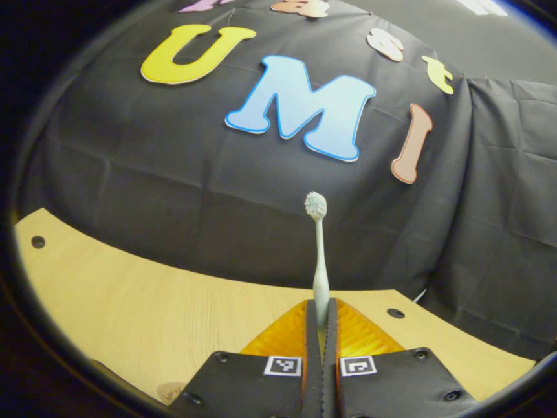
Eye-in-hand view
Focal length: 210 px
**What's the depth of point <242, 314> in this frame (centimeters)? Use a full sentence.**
In camera coordinates, point <242, 314> has a depth of 36.2 cm.

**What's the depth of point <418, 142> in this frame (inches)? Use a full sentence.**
The camera is separated from point <418, 142> by 25.3 in.

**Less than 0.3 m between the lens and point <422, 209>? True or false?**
False

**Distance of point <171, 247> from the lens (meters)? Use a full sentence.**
Point <171, 247> has a depth from the camera of 0.564 m.

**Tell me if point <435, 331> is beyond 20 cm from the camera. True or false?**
True

